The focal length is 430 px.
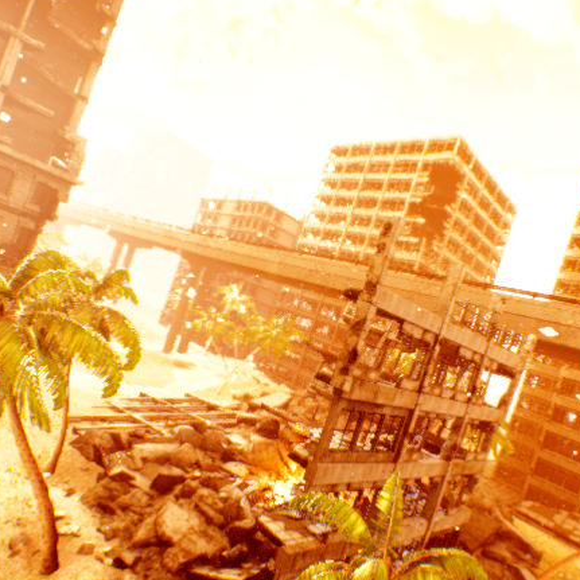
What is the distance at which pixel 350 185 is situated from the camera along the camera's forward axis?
75.9m

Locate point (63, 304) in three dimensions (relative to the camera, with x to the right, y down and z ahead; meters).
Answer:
(-12.34, 0.88, 24.59)

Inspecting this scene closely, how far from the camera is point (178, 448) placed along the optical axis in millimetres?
27358

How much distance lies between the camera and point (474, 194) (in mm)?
65225

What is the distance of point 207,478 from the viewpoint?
22539mm

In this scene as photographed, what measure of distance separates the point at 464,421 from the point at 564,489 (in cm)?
3185

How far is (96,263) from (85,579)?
239 feet

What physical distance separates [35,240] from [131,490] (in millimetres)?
20080

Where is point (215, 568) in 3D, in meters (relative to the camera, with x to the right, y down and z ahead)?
(-2.92, 11.21, 16.99)

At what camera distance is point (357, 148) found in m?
73.4

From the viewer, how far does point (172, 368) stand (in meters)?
70.5

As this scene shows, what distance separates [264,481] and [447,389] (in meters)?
14.1

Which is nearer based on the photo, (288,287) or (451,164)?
(451,164)

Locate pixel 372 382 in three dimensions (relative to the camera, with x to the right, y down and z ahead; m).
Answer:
(2.94, 3.30, 14.90)

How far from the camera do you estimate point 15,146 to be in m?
35.1

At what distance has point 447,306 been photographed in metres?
17.3

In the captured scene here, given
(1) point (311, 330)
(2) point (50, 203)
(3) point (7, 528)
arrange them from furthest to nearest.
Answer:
(1) point (311, 330) → (2) point (50, 203) → (3) point (7, 528)

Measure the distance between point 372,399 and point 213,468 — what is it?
1600cm

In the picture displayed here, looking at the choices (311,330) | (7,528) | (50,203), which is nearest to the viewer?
(7,528)

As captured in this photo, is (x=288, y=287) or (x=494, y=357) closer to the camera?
(x=494, y=357)

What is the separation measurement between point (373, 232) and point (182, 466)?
4813cm

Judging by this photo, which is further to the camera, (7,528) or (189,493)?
(189,493)

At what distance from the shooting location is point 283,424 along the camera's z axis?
3618 cm
